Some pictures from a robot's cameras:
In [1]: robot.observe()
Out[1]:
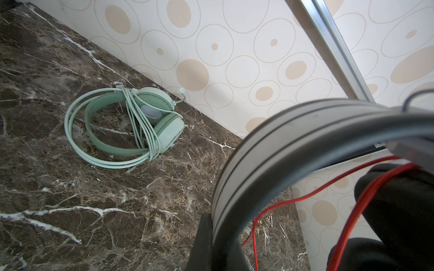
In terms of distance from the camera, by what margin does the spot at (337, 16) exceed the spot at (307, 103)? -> Around 0.274 metres.
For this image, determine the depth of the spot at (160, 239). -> Around 0.323 metres.
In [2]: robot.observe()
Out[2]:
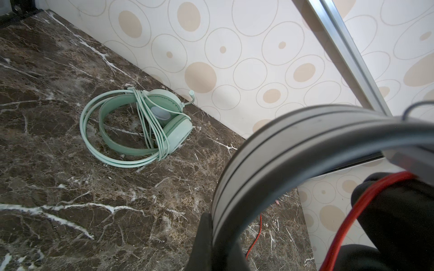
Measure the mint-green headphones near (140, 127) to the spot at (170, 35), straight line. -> Around 0.245 metres.
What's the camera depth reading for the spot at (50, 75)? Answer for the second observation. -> Around 0.319 metres.
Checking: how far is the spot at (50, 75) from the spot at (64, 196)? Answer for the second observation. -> Around 0.240 metres.
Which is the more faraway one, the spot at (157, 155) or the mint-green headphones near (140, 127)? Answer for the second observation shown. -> The mint-green headphones near (140, 127).
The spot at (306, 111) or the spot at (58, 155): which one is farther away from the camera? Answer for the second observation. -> The spot at (58, 155).
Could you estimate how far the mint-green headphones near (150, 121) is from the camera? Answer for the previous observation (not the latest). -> Around 0.362 metres.
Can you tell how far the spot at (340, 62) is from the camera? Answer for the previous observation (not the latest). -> Around 0.394 metres.
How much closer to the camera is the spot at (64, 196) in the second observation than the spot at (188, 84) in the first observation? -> 0.254 metres.
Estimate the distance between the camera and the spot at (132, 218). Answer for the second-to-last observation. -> Around 0.307 metres.
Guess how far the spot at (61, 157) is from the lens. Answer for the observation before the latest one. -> Around 0.277 metres.
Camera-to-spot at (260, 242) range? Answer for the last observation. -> Around 0.488 metres.
